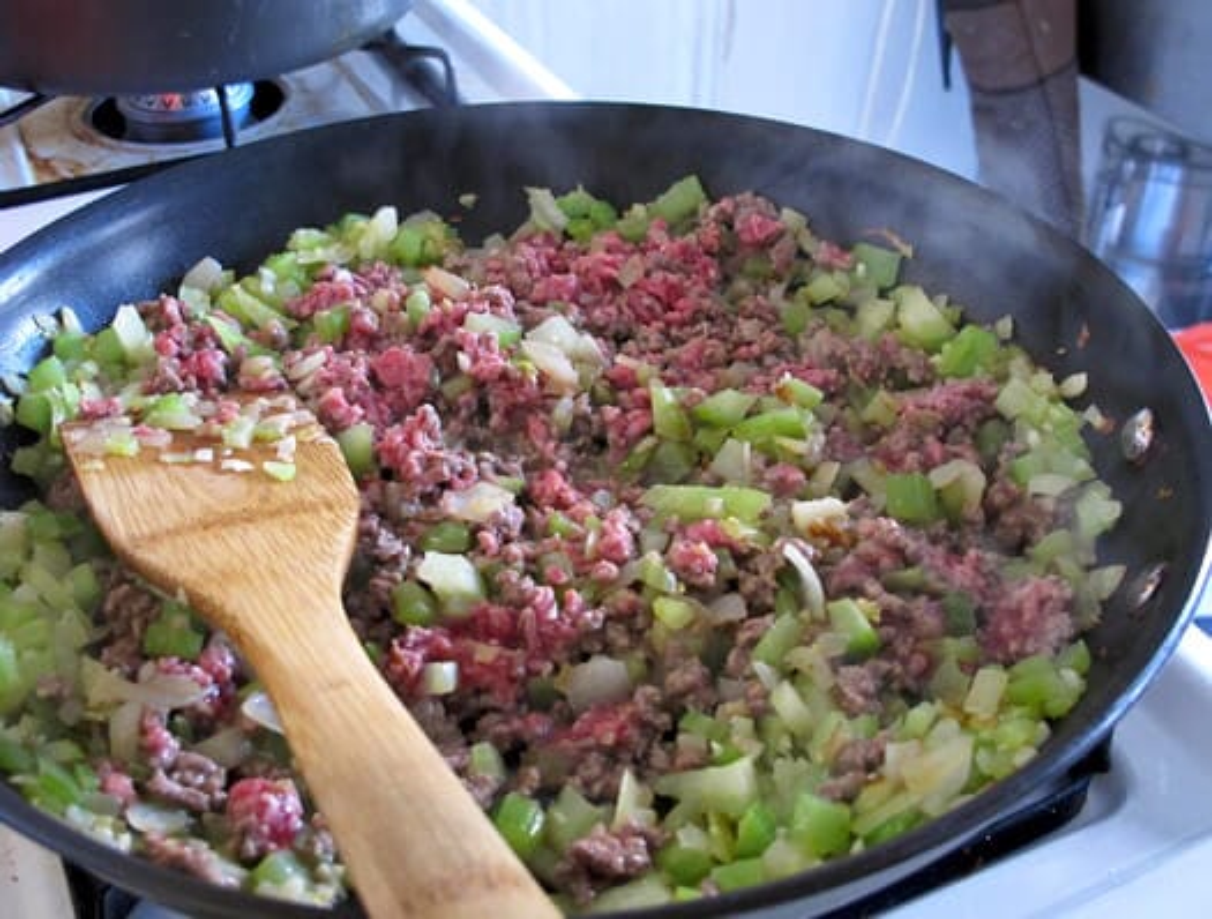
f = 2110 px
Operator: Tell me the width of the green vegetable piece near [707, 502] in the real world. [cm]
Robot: ~0.9 cm.
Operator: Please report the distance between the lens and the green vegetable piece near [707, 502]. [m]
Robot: ~0.585 m.
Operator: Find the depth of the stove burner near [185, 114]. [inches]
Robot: ~30.1 in.
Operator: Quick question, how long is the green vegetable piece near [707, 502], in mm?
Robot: ~36 mm.
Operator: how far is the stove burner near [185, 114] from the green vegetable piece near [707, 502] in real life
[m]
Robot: ~0.289 m.
